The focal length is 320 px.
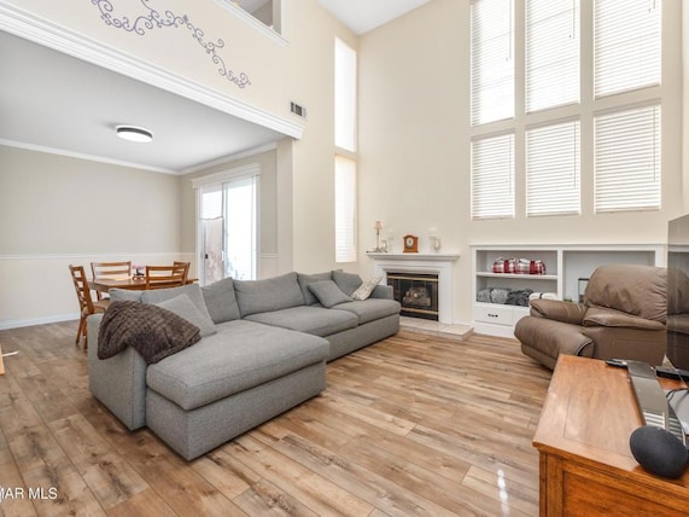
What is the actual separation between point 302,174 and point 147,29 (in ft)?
7.20

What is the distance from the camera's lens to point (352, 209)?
5693 mm

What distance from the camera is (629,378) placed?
4.95ft

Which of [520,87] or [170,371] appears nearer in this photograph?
[170,371]

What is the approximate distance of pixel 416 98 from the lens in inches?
196

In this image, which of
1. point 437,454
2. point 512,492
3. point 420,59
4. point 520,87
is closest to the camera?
point 512,492

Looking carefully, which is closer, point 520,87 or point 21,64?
point 21,64

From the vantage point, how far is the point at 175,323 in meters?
2.18

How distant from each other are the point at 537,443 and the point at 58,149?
7.06 meters

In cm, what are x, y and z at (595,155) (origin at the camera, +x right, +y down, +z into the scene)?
(292, -120, 363)

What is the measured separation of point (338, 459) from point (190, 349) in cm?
115

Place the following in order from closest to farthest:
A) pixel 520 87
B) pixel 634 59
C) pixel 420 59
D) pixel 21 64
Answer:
1. pixel 21 64
2. pixel 634 59
3. pixel 520 87
4. pixel 420 59

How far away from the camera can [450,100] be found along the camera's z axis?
15.2ft

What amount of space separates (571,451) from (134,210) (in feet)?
23.6

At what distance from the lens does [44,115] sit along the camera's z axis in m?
4.00

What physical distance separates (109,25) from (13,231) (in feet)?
12.7

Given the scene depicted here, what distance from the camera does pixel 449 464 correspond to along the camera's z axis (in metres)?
1.67

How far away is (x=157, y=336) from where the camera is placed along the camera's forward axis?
2.00m

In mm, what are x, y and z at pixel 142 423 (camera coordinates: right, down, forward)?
(-1239, 1017, 2047)

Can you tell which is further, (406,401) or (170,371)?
(406,401)

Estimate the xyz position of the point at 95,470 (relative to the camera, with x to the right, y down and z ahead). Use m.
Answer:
(-1.26, 1.08, 1.70)

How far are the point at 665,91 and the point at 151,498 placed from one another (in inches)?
212

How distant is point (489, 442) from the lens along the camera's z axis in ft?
6.05
